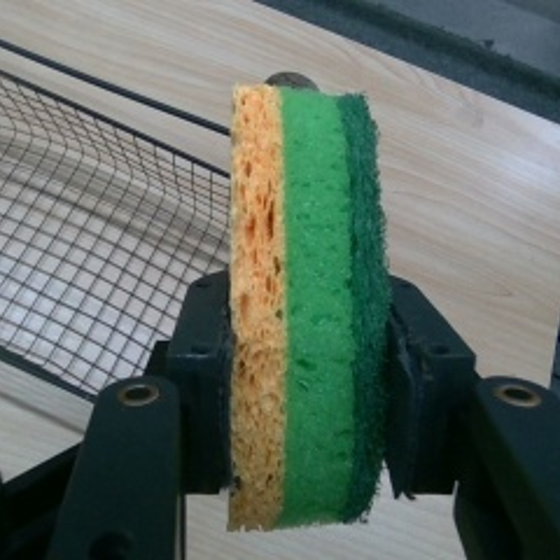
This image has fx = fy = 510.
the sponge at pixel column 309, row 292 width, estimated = 26 millimeters
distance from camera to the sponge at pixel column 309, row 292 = 82 millimeters
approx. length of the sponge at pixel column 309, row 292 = 75 millimeters
